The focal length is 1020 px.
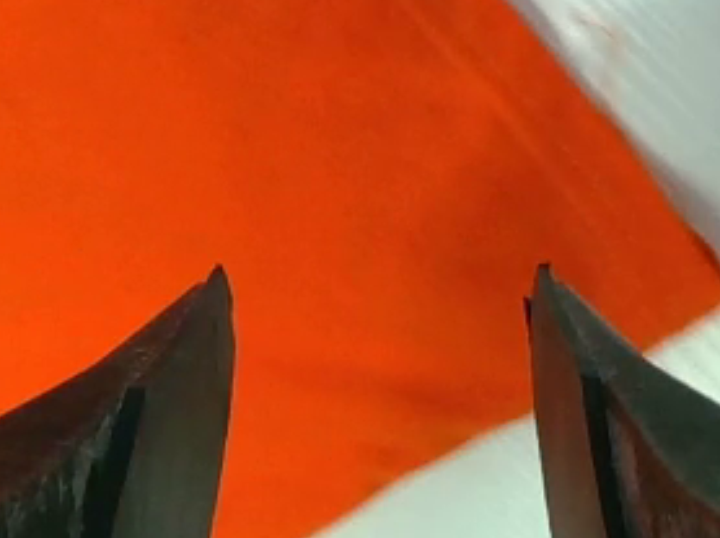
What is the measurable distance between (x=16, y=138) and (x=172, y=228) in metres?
0.054

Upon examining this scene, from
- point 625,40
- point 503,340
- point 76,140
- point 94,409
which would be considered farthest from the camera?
point 76,140

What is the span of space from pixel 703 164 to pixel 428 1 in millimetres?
73

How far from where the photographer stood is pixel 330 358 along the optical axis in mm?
274

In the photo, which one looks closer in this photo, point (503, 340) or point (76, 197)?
point (503, 340)

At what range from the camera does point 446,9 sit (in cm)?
23.2

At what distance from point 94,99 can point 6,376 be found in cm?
10.1

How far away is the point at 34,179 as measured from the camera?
0.967 ft

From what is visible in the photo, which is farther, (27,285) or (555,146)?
(27,285)

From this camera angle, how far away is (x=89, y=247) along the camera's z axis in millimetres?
296

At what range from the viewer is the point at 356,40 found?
0.792 ft

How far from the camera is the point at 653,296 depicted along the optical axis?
233mm

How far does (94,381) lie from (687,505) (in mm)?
64

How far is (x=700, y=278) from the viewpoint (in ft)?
0.748

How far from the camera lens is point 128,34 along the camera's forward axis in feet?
0.865

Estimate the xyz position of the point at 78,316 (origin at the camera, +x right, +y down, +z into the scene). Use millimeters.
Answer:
(-82, 14, 306)

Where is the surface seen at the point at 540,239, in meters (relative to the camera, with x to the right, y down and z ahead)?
(0.043, -0.007, 0.239)

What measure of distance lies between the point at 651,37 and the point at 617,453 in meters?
0.149

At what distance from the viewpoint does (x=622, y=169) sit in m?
0.228

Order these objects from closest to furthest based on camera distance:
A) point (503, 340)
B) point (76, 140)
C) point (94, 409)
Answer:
point (94, 409), point (503, 340), point (76, 140)

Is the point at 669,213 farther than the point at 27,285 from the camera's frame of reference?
No

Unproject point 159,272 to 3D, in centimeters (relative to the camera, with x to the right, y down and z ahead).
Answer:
(-5.6, 0.1, 28.8)

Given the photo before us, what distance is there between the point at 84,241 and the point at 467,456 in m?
0.123
